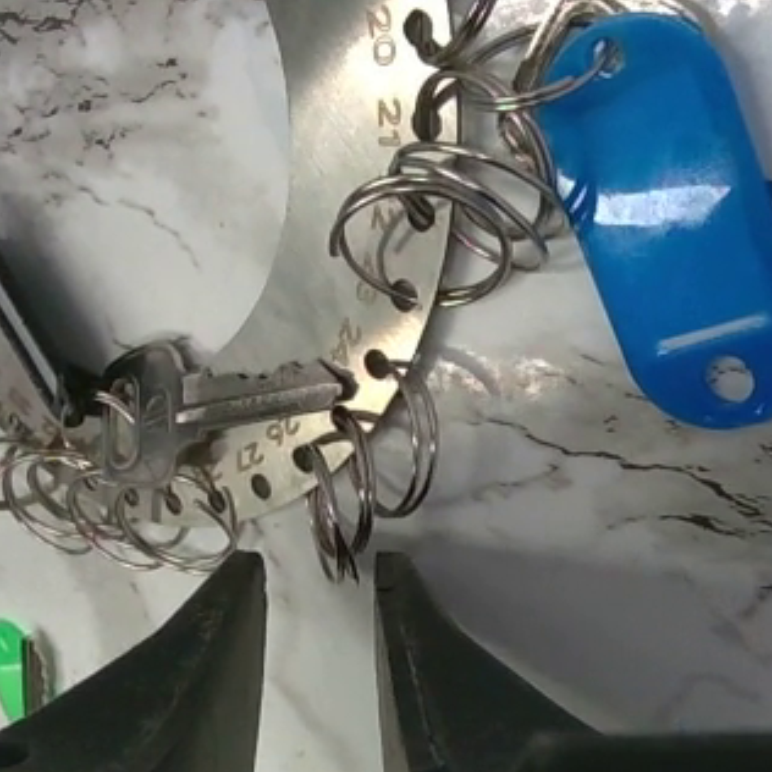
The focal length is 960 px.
Question: Roughly how far is the blue-tagged key seen at (x=660, y=184) from the silver key seen at (x=184, y=406) in the actual scene?
Answer: 8.7cm.

Question: Would the blue-tagged key seen at (x=660, y=184) go between two walls 1cm apart?
Answer: No.

Question: How much distance separates the camera from the silver key seen at (x=184, y=406)?
Answer: 16.2cm.

Question: The blue-tagged key seen at (x=660, y=184): how long?
Answer: 4.8cm.

Question: What distance separates the blue-tagged key seen at (x=660, y=184) from the camera?
Answer: 10.7cm.

